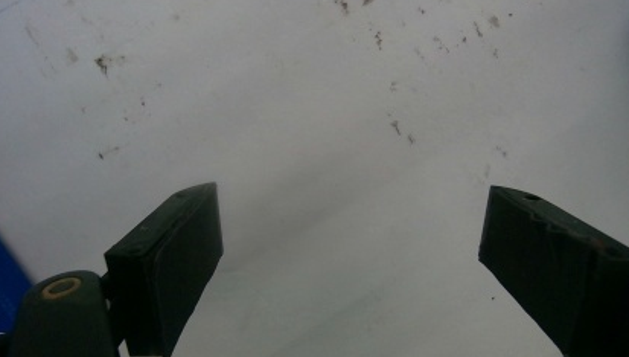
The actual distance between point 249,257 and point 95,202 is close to 8 centimetres.
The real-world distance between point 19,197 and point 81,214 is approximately 3 centimetres.
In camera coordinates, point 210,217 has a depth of 9 centimetres.
